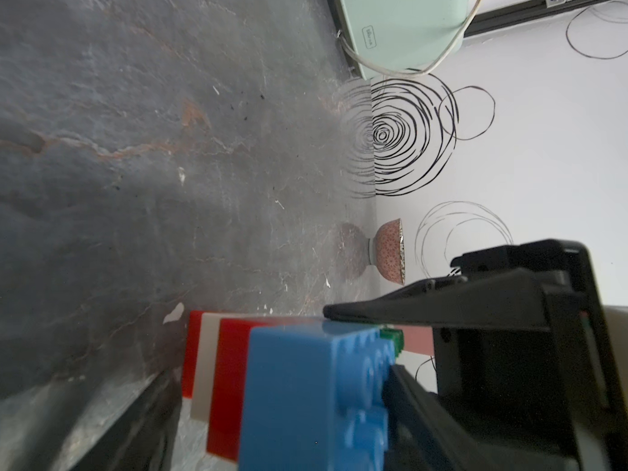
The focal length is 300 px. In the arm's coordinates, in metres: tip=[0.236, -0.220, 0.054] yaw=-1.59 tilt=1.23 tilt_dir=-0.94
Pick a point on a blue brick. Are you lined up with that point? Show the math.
Blue brick: at (316, 368)
Where the gripper would land if lowered straight down: (159, 353)
Offset right in the image ≈ -0.033 m, after correcting for the viewing angle (in raw pixels, the point is right of the landing spot)
Offset up in the image ≈ 0.015 m, after correcting for the viewing angle (in raw pixels, the point is below the landing spot)
Image right, in the arm's axes = (cos(yaw), sin(yaw)) = (cos(-1.59), sin(-1.59)) = (-0.019, -1.000)
Image up, in the arm's axes = (-sin(yaw), cos(yaw)) = (1.000, -0.019)
Move = offset right × image right + offset up × image up = -0.033 × (-0.019, -1.000) + 0.015 × (1.000, -0.019) = (0.016, 0.033) m
New position = tip + move = (0.236, -0.220) + (0.016, 0.033) = (0.252, -0.187) m
Length of the move = √(0.016² + 0.033²) = 0.037 m
Lined up (within 0.02 m)? 0.037 ≥ 0.02, so no
